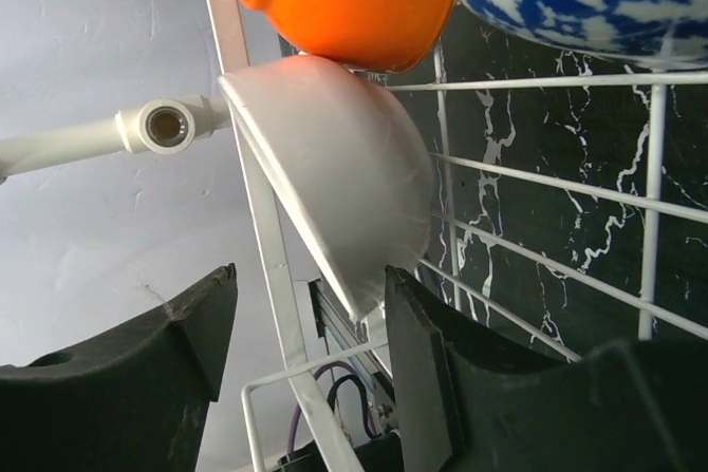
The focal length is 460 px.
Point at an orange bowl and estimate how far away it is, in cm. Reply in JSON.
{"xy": [359, 15], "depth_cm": 14.6}
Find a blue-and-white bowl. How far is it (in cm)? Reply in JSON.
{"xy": [658, 17], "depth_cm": 6.3}
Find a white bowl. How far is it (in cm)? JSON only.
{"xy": [329, 131], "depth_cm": 13.9}
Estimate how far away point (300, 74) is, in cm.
15.1
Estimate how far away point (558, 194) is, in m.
0.185
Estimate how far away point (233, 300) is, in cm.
14.3
